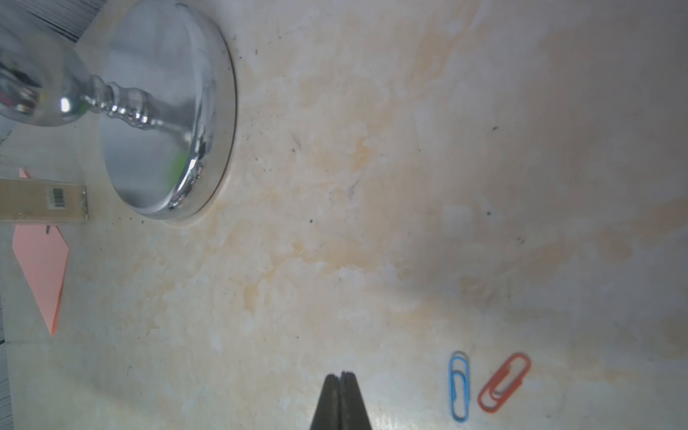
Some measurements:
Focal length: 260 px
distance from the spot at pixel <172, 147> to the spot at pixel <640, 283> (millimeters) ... 236
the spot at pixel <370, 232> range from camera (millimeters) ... 129
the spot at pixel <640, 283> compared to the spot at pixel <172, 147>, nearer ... spot at pixel <640, 283>
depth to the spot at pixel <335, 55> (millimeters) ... 140
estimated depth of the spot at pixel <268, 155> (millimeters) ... 162
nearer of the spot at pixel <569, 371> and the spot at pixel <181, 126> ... spot at pixel <569, 371>
